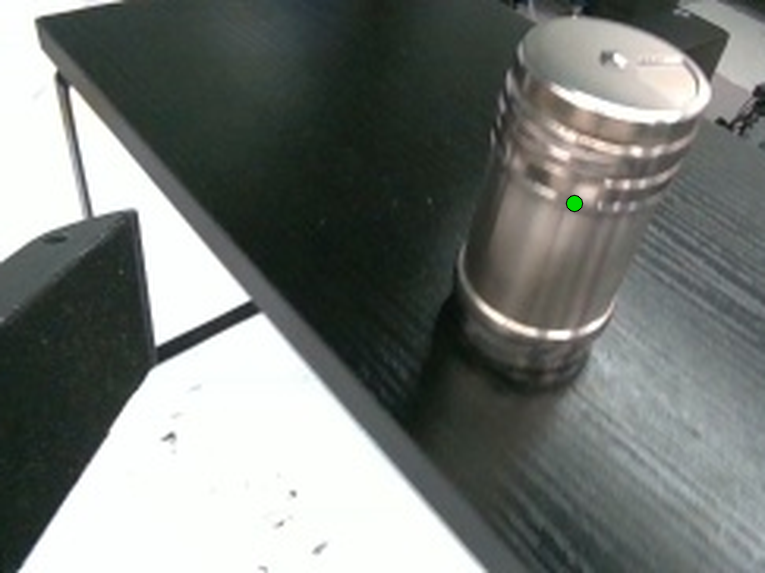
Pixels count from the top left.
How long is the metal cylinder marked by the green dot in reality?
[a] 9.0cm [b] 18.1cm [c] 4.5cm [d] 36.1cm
[a] 9.0cm
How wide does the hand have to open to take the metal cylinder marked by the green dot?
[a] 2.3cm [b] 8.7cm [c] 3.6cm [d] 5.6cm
[c] 3.6cm
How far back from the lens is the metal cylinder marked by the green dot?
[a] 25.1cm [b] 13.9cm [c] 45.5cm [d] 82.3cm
[b] 13.9cm
